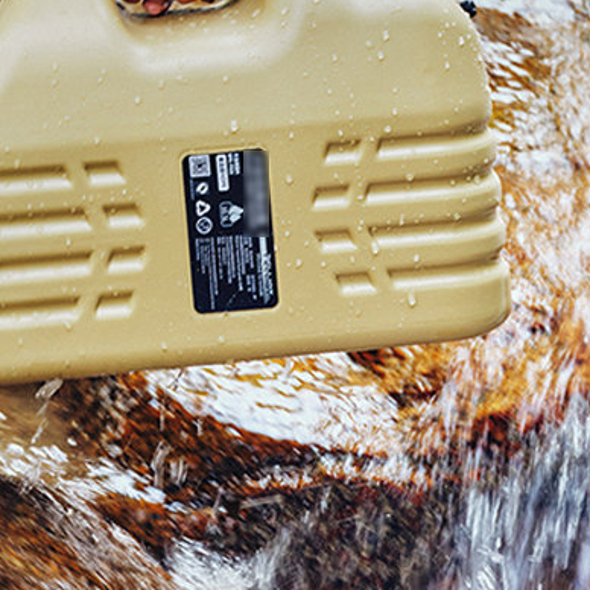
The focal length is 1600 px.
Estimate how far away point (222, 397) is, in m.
1.361
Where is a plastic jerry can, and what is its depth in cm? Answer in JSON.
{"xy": [212, 168], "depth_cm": 100.7}
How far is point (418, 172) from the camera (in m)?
1.026
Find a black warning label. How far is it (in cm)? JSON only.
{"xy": [230, 231], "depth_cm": 101.9}
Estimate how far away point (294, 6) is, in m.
1.015
